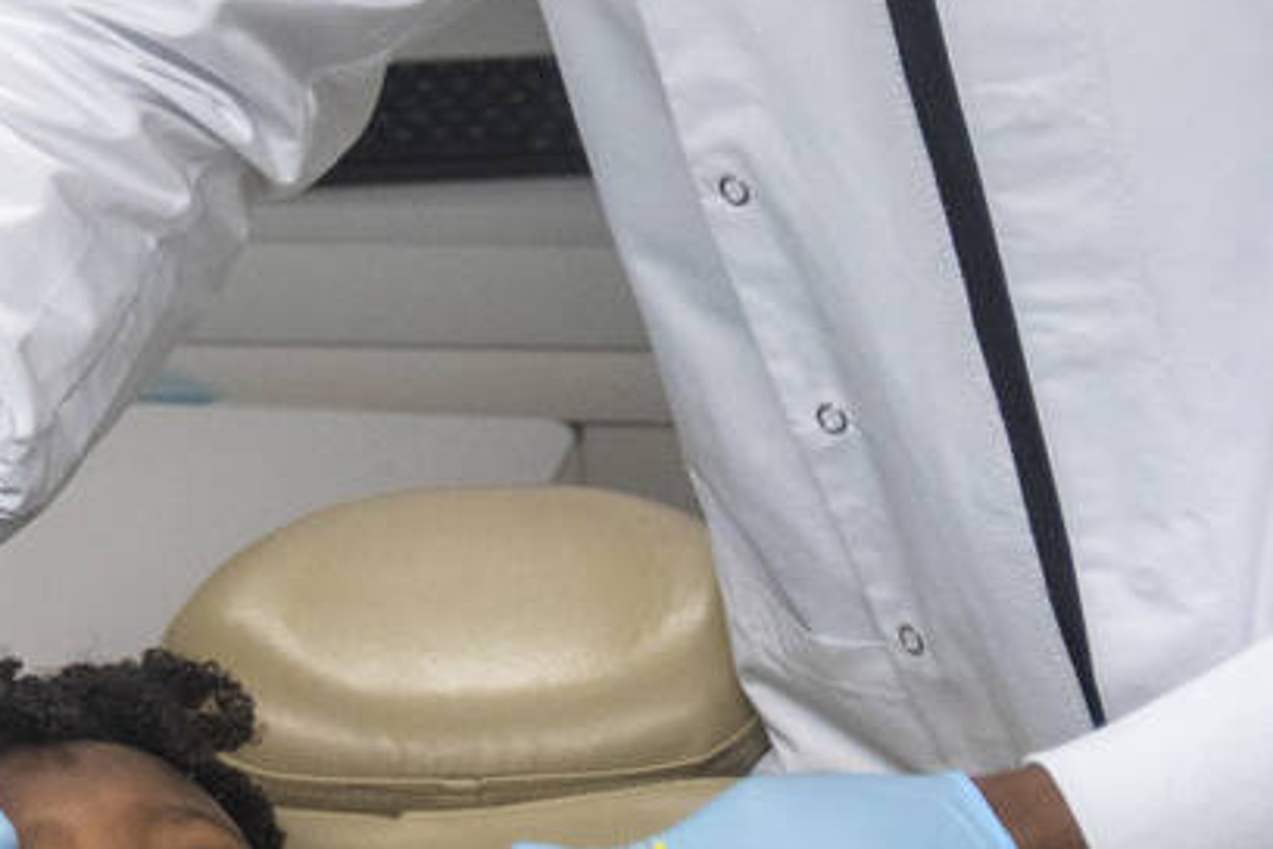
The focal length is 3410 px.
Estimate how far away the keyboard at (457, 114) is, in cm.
237.3
